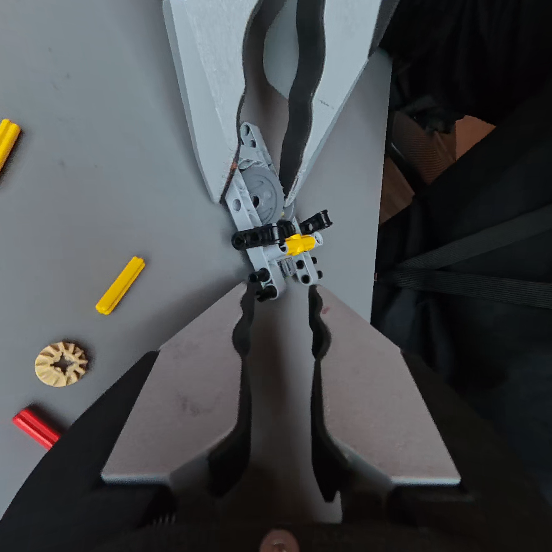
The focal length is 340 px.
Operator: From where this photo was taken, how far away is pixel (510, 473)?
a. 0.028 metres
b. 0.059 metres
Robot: b. 0.059 metres
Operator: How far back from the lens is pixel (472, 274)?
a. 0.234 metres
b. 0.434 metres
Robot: a. 0.234 metres
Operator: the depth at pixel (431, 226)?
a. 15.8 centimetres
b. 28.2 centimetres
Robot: b. 28.2 centimetres
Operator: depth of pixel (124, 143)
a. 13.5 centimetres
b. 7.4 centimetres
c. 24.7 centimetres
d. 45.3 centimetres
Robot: a. 13.5 centimetres
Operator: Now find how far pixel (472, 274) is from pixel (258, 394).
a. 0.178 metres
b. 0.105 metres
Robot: a. 0.178 metres
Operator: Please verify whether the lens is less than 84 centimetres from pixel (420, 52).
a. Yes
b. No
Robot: a. Yes
